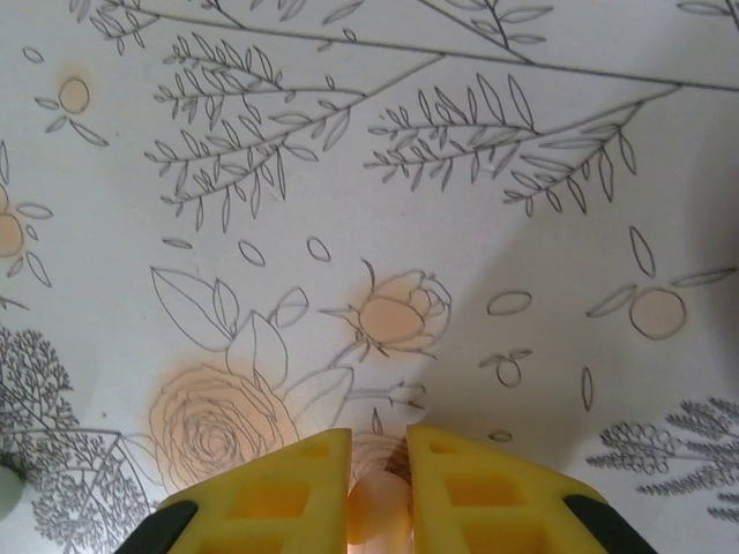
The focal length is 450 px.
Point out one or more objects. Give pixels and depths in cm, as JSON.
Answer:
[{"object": "pale pink earbud", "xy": [379, 510], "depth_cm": 9.0}]

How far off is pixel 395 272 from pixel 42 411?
10.6cm

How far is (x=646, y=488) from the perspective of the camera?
0.085m

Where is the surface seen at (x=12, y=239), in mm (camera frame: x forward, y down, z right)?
(116, -10, -94)

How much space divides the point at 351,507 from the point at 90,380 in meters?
0.076

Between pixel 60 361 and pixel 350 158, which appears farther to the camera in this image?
pixel 60 361

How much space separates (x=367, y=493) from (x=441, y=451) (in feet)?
0.073

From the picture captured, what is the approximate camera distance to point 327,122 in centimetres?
9.0

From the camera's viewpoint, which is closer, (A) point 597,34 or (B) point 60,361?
(A) point 597,34

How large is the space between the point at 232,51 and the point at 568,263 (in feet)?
0.261

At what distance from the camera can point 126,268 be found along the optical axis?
0.353ft

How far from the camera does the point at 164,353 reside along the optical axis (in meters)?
0.109

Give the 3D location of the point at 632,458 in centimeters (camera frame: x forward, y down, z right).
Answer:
(8.5, 3.5, 4.9)

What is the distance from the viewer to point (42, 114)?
0.353 ft

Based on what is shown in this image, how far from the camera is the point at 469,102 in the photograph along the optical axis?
8.3cm

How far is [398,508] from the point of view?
9.0 cm

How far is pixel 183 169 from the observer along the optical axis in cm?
10.0

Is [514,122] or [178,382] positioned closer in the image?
[514,122]
